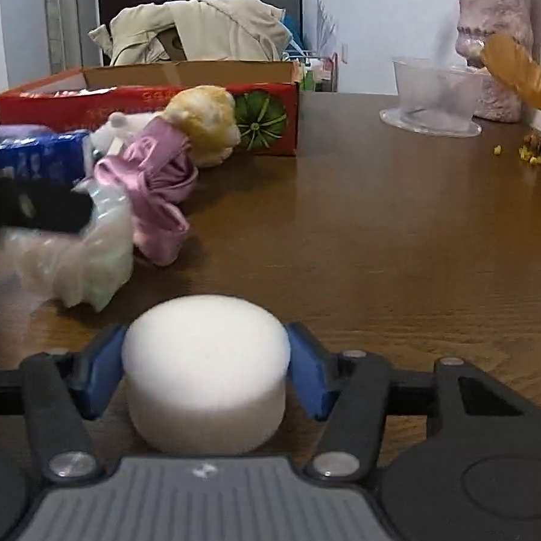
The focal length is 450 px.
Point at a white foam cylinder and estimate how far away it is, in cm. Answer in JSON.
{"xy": [205, 380], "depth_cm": 11.0}
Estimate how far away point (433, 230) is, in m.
0.278
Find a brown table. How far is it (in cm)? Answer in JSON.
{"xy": [417, 251], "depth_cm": 25.6}
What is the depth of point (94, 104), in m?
0.425
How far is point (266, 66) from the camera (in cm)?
59.2
